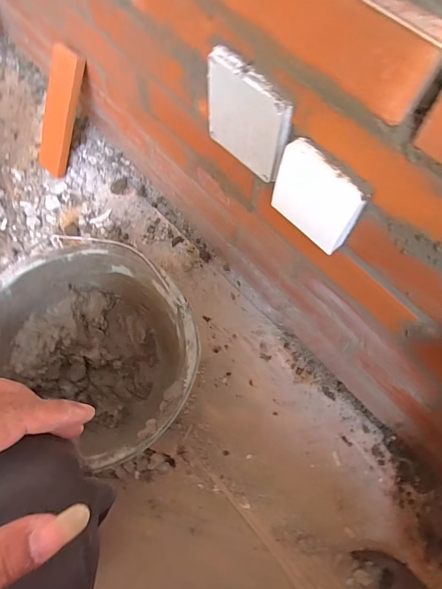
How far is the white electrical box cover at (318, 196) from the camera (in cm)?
35.8
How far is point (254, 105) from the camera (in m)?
0.371
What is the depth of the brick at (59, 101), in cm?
69.2
